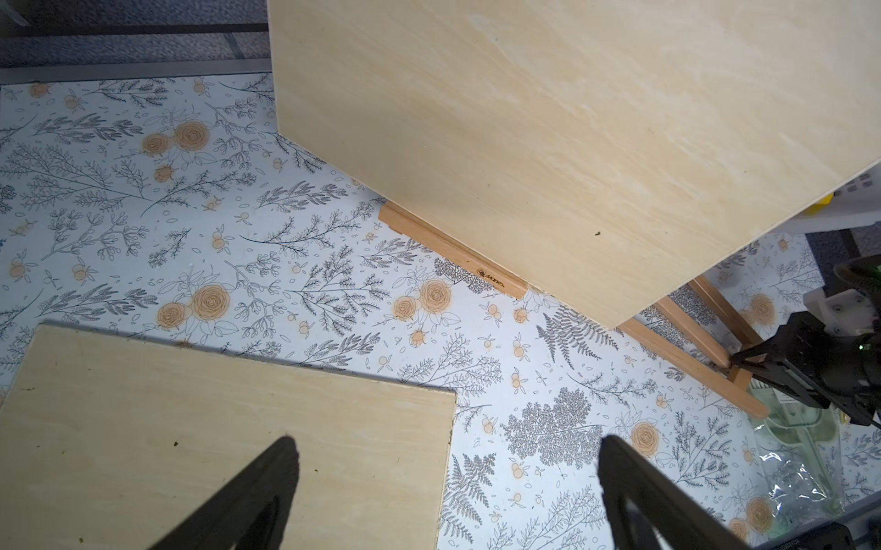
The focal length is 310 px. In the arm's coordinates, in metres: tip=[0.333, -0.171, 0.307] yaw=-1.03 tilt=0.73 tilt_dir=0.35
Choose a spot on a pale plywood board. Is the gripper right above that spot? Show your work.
Pale plywood board: pixel (656, 124)
Going straight down, the gripper lands at: (404, 380)
Gap right in the image ≈ 0.164 m
Gap up in the image ≈ 0.178 m
Image right, in the arm's axes = (cos(yaw), sin(yaw)) = (cos(-1.03), sin(-1.03)) = (0.515, -0.857)
Image up, in the arm's axes = (-sin(yaw), cos(yaw)) = (0.857, 0.515)
Move = gap right · image right + gap up · image up = 0.164 · (0.515, -0.857) + 0.178 · (0.857, 0.515) = (0.237, -0.049) m
Goal = tip + move = (0.333, -0.171) + (0.237, -0.049) = (0.570, -0.220) m
Distance to move = √(0.237² + (-0.049)²) = 0.242 m
Lined up (within 0.02 m)? 0.242 ≥ 0.02, so no
